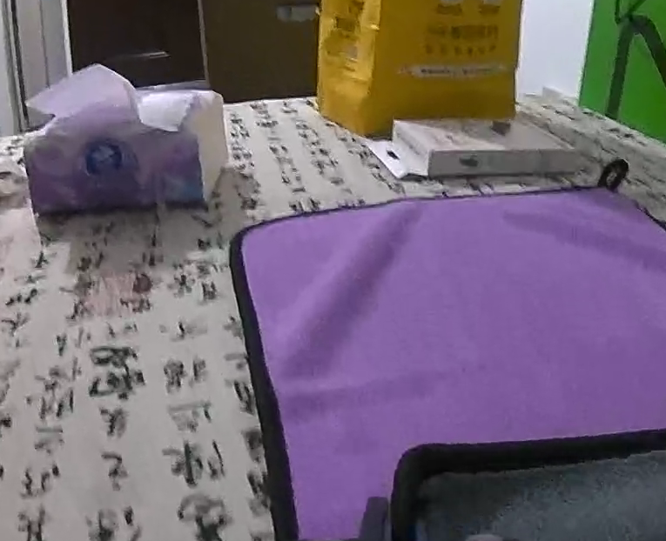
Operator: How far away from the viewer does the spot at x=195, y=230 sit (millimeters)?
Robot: 413 mm
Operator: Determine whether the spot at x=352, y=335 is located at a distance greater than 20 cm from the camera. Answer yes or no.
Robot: yes
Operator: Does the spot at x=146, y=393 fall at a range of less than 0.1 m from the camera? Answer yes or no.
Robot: no
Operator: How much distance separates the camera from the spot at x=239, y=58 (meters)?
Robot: 1.22 m
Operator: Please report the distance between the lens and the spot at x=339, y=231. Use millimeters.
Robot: 388 mm
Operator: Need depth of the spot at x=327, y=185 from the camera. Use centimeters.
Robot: 48 cm
